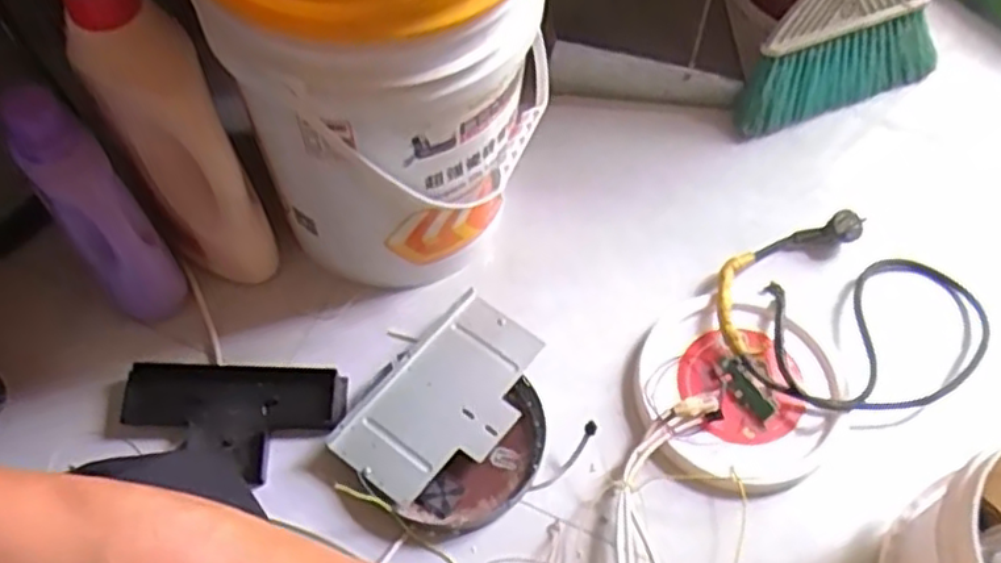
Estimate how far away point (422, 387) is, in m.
0.877
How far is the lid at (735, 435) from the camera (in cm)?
90.6
